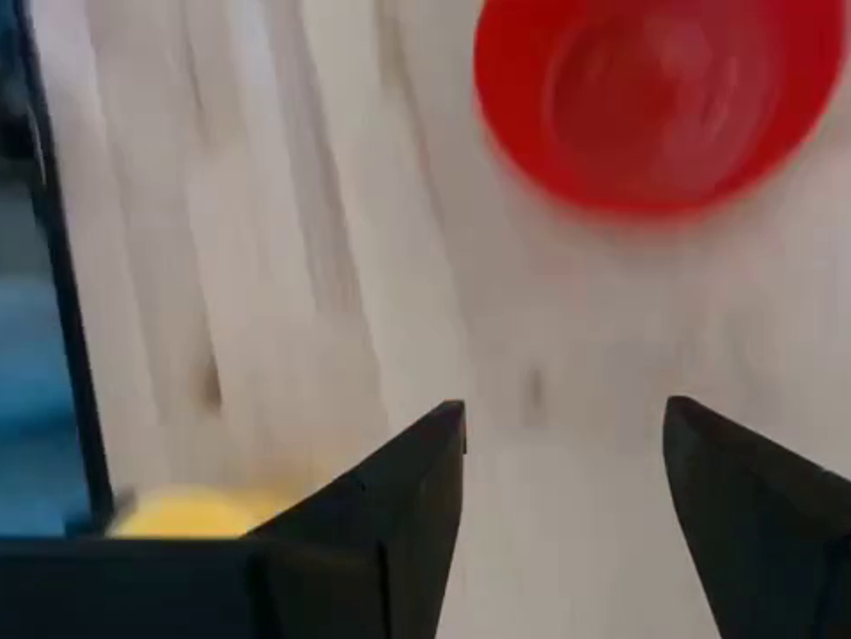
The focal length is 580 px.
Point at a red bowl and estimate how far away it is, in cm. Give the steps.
Location: (653, 98)
Edges: (483, 110), (821, 110)
Size in pixels = 821 - 483 = 338 px
Actual size ~ 12.3 cm
Distance from the camera = focal length * actual size / size in pixels = 580 * 12.3 / 338 = 21.1 cm
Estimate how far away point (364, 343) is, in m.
0.27
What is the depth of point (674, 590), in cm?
22.4
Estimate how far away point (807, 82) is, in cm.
20.5
